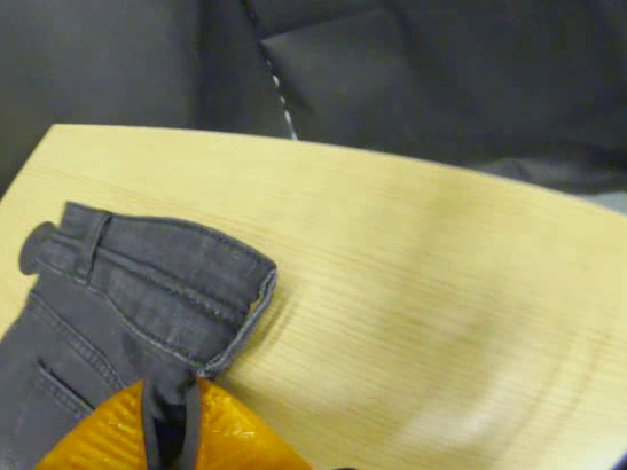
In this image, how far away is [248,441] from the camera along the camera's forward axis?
0.096m

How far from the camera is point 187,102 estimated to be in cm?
48.9

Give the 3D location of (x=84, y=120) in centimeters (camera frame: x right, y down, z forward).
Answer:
(-29.2, -17.9, 40.0)

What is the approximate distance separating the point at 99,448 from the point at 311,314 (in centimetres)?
11.5

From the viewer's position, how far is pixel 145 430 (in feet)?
0.305

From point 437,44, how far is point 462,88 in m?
0.118

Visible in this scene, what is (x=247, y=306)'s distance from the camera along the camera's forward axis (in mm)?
162

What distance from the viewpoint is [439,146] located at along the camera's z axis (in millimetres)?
812

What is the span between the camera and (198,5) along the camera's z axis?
0.442 meters

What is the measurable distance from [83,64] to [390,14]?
54.3 cm

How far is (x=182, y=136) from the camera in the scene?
26.2 centimetres

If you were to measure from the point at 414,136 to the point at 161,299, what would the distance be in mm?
763

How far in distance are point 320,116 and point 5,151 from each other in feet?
2.080

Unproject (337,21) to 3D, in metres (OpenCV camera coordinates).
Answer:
(0.088, -0.439, 0.591)

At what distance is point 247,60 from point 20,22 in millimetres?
402

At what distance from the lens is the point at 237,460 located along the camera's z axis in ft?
0.280

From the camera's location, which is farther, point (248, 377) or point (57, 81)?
point (57, 81)

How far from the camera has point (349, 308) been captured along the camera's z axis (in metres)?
0.170

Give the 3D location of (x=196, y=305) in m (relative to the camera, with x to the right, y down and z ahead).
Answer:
(-0.054, 0.038, 0.165)

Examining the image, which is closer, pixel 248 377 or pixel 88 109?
pixel 248 377

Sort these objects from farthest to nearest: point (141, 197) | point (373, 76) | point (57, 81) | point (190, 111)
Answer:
point (373, 76)
point (190, 111)
point (57, 81)
point (141, 197)

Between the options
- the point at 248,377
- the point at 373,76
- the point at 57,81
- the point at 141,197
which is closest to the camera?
the point at 248,377

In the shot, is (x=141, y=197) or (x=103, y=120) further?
(x=103, y=120)
